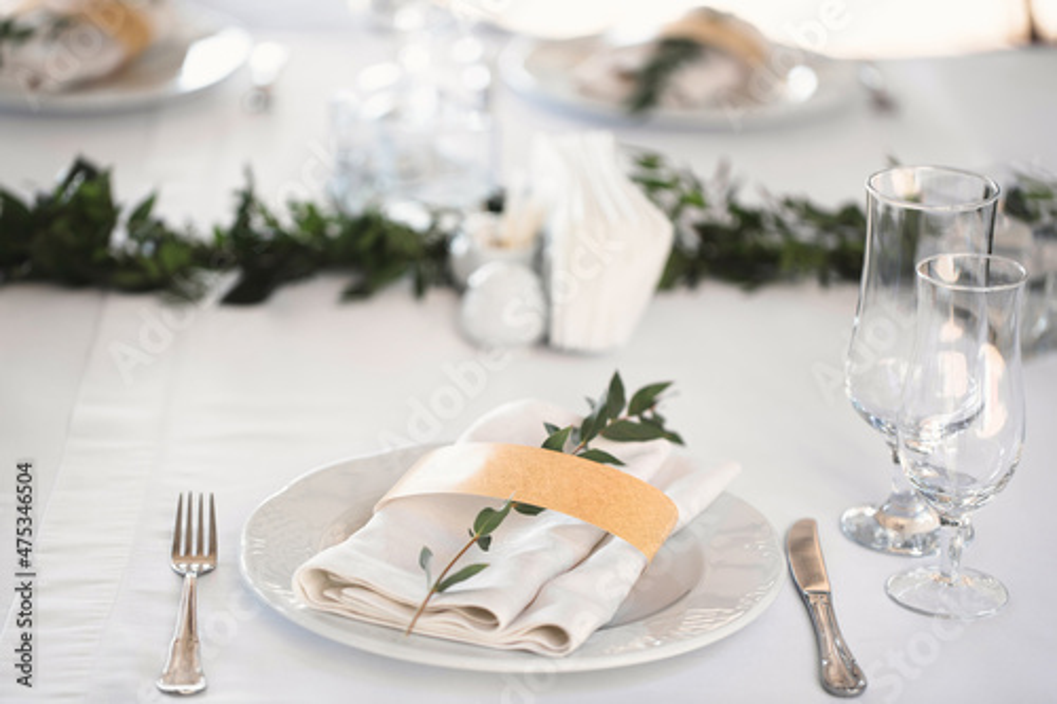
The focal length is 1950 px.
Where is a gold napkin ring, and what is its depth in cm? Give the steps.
Location: (546, 487)
Edge pixels: (417, 461), (677, 514)
Size in the image = sqrt((677 - 417)**2 + (514 - 461)**2) = 265 px
Physical size ~ 12.9 cm
Depth = focal length * physical size / size in the image = 1950 * 12.9 / 265 = 94.9 cm
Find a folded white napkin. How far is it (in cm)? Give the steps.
Location: (523, 554)
Edge pixels: (307, 601), (734, 474)
Size in the image = sqrt((734 - 307)**2 + (601 - 474)**2) = 445 px
Physical size ~ 20.7 cm
Depth = focal length * physical size / size in the image = 1950 * 20.7 / 445 = 90.7 cm
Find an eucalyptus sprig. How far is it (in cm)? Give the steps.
Location: (569, 442)
Edge pixels: (404, 631), (666, 381)
Size in the image = sqrt((666 - 404)**2 + (631 - 381)**2) = 362 px
Physical size ~ 18.8 cm
Depth = focal length * physical size / size in the image = 1950 * 18.8 / 362 = 101.3 cm
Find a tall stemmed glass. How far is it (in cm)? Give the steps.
Location: (888, 324)
Edge pixels: (876, 548), (922, 168)
Size in the image = sqrt((922 - 876)**2 + (548 - 168)**2) = 383 px
Physical size ~ 20.3 cm
Depth = focal length * physical size / size in the image = 1950 * 20.3 / 383 = 103.4 cm
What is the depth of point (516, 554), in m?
0.917
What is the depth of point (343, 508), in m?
0.989
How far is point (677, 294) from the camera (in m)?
1.347
